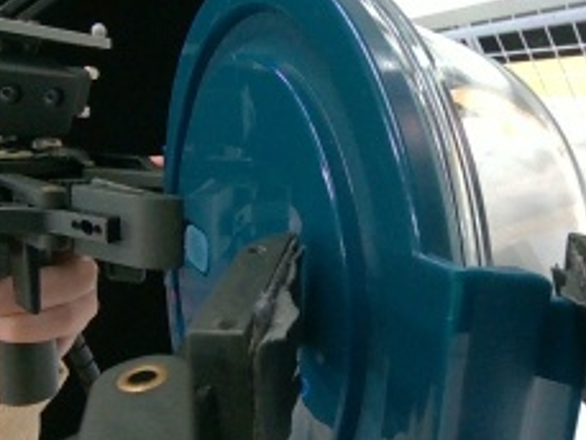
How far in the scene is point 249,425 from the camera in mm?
68

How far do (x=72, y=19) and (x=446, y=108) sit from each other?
1161 millimetres

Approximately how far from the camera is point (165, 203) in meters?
0.184

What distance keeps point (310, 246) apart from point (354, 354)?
0.022 meters

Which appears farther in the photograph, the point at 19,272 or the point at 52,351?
the point at 52,351

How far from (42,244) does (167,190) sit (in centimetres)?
4.5

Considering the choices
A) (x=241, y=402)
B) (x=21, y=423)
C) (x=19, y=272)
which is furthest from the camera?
(x=21, y=423)

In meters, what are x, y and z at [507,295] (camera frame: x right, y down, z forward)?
(0.027, 0.009, 0.066)

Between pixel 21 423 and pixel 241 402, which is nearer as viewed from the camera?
pixel 241 402

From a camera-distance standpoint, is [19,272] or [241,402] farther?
[19,272]

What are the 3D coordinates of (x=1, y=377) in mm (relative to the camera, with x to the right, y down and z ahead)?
(-122, 67, 256)

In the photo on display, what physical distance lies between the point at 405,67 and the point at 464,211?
2.5cm

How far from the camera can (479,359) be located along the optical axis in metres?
0.067

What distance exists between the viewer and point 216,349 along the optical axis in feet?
0.218

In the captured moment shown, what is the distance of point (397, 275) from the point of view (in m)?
0.077

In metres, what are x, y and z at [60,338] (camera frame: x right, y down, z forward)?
(-0.101, 0.053, 0.264)

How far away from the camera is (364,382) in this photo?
3.42 inches

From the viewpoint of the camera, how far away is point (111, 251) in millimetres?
191

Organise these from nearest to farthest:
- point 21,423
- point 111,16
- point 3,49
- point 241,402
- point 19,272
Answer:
point 241,402 < point 19,272 < point 3,49 < point 21,423 < point 111,16

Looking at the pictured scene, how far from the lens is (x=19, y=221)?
0.197 m

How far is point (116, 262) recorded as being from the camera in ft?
0.621

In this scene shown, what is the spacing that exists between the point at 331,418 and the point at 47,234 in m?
0.139

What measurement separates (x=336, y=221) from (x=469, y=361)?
3.3 centimetres
